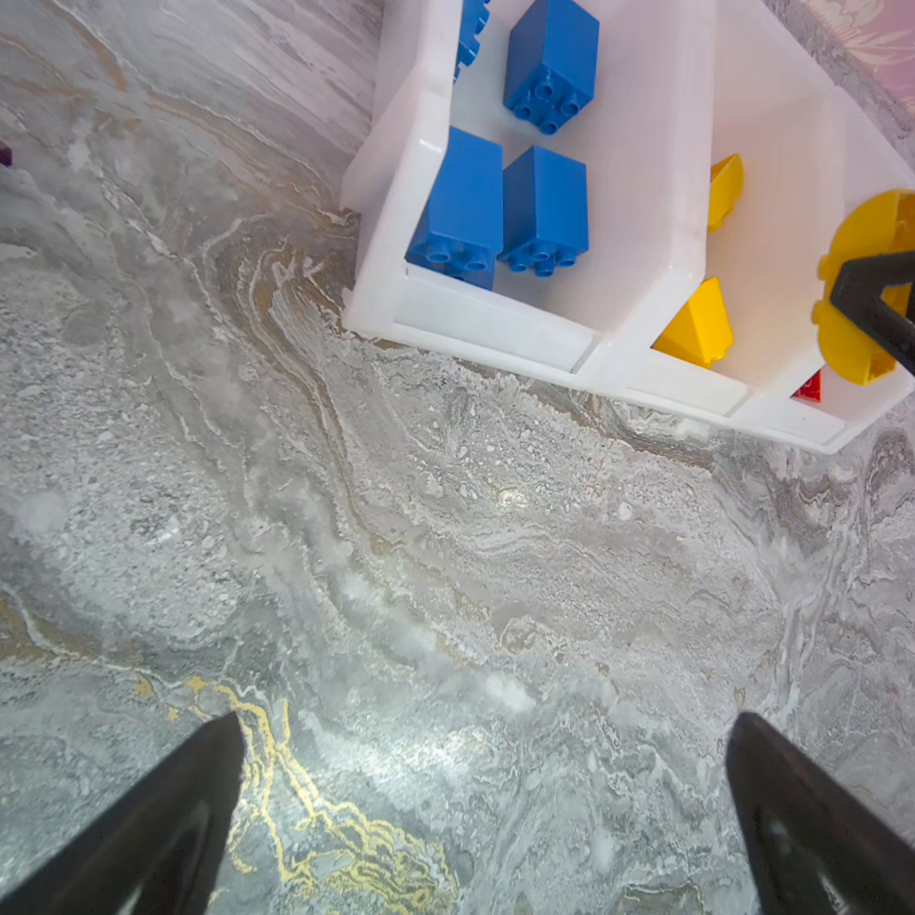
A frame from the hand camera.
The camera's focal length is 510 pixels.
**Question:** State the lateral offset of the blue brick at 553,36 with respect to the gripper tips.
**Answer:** Just about 31 mm to the right.

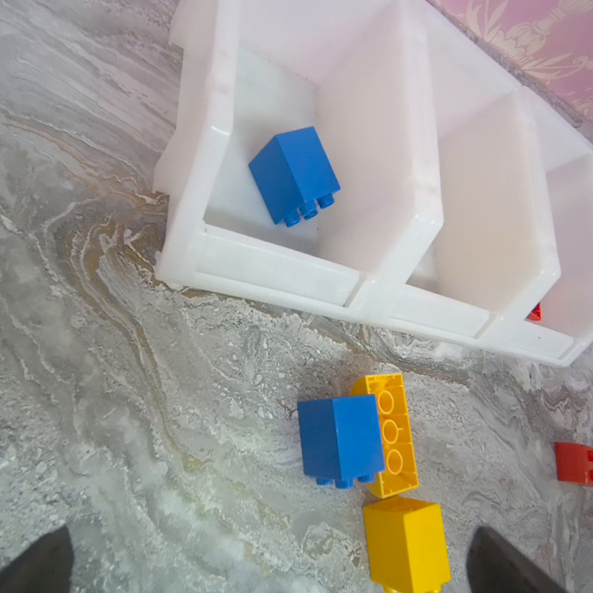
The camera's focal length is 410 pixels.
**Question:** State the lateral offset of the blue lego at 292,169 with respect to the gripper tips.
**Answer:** Just about 13 mm to the right.

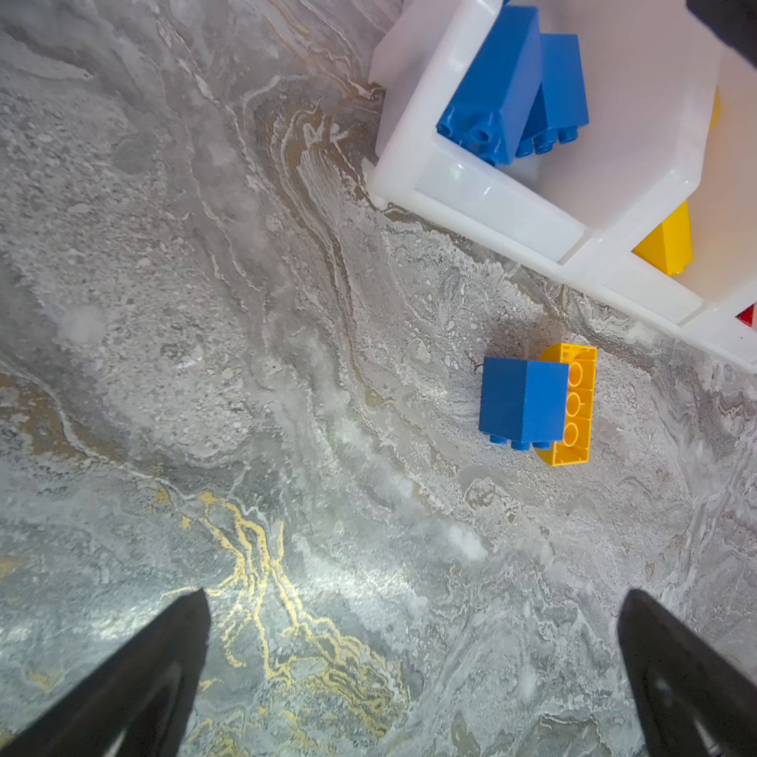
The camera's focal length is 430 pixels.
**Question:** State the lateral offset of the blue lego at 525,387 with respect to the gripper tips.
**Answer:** Just about 55 mm to the right.

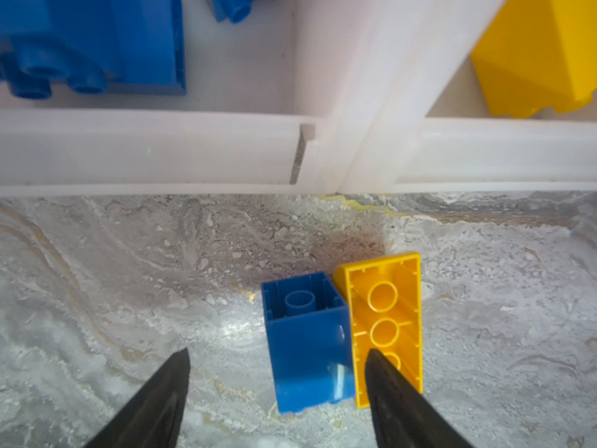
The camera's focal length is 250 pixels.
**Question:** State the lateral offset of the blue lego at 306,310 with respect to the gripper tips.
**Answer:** Just about 11 mm to the right.

